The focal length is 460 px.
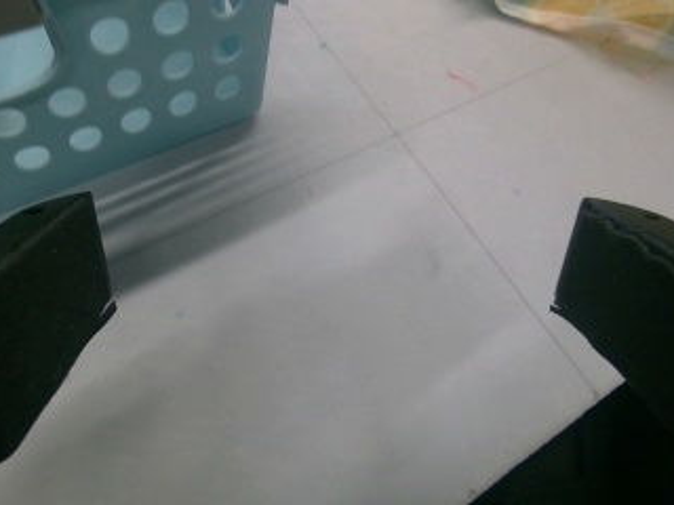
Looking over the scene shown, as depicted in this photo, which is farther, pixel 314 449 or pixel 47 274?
pixel 314 449

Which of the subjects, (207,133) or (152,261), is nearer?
(152,261)

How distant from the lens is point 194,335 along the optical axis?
0.427ft

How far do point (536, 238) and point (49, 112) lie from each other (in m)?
0.15

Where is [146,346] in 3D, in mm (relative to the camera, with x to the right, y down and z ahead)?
(-54, 27, 126)

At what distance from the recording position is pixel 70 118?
0.12 m

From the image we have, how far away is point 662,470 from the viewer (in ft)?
0.45

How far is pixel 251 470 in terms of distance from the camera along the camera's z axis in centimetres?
11.9

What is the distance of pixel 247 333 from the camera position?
0.13 metres

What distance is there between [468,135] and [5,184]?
15.7 centimetres

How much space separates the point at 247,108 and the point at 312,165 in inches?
1.19

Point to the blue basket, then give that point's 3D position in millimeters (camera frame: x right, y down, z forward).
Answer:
[66,116], at (-71, -36, 114)

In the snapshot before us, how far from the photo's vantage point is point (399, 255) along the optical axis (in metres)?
0.15

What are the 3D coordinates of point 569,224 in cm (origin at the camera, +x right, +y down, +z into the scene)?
(8.3, -1.0, 17.0)

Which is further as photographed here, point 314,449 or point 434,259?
point 434,259

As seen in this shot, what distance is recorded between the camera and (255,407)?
125 mm

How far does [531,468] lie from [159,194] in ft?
0.46

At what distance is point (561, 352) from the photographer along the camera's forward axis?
148 millimetres
